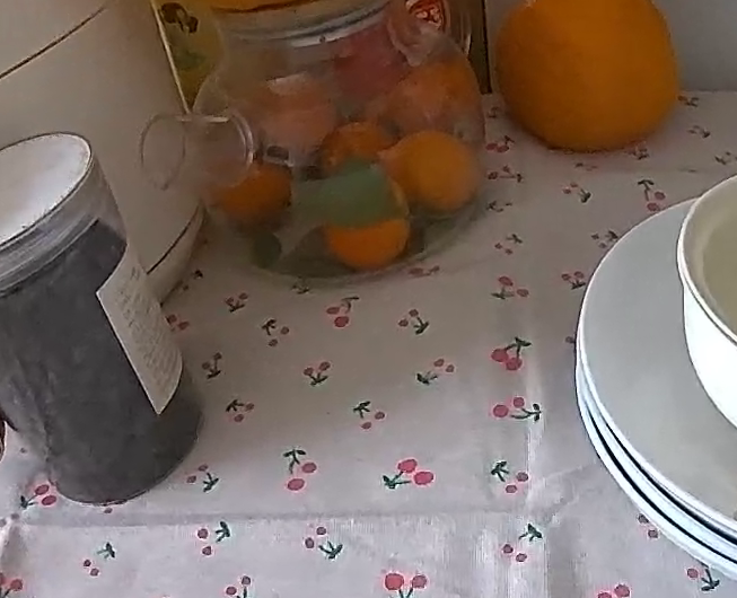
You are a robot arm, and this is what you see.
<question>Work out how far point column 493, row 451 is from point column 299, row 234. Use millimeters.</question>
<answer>Somewhere around 139 mm.</answer>
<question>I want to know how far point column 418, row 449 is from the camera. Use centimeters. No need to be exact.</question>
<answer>Its depth is about 30 cm.</answer>
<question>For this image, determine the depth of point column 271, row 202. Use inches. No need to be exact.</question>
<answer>I'd say 15 in.</answer>
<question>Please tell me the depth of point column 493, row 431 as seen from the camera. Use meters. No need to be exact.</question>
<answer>0.30 m from the camera.</answer>
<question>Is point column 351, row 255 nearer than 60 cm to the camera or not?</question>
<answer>Yes</answer>
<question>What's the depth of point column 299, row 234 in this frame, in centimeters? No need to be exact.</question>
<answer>37 cm.</answer>
